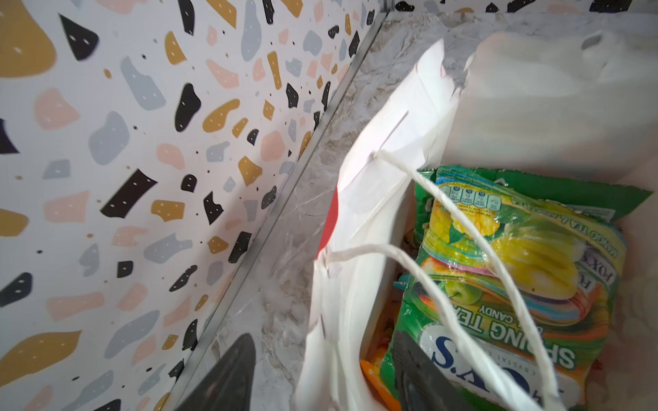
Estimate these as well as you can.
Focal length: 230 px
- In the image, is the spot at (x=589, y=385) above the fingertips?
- no
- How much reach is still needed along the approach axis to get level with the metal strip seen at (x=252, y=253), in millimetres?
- 286 mm
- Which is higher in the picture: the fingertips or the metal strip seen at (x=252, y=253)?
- the metal strip seen at (x=252, y=253)
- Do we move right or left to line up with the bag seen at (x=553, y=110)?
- right
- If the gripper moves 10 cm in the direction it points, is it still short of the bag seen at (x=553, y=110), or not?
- no
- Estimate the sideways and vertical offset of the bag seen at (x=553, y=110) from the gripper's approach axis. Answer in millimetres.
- right 135 mm; up 80 mm
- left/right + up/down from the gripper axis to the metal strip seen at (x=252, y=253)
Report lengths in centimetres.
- left 12.7 cm; down 15.5 cm
